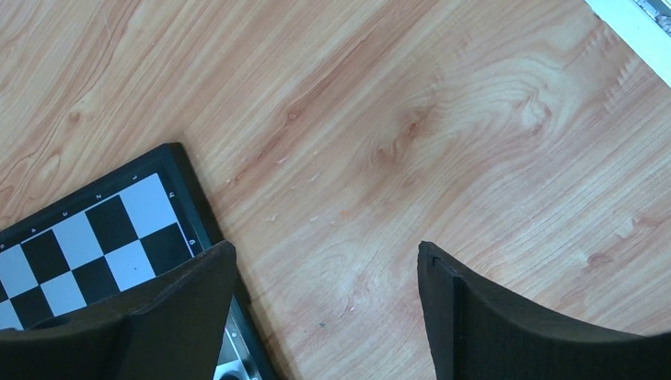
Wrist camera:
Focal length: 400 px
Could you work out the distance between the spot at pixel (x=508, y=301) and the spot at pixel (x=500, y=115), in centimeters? 14.6 centimeters
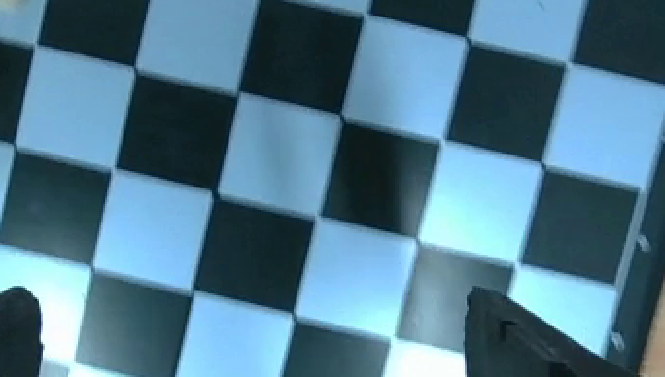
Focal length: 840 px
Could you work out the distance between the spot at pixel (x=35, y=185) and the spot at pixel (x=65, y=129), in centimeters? 2.0 centimeters
